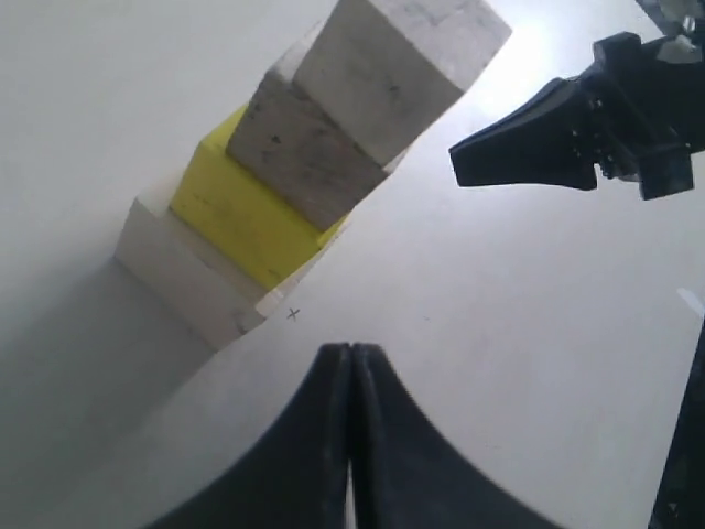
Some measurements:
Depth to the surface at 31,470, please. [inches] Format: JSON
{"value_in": 9.9}
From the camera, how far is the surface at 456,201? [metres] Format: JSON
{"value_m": 0.452}
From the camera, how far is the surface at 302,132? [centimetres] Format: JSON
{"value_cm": 17.4}
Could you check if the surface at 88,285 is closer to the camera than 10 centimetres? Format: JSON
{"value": false}
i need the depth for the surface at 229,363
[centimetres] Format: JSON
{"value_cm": 31.3}
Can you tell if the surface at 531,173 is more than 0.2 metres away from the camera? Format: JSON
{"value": true}
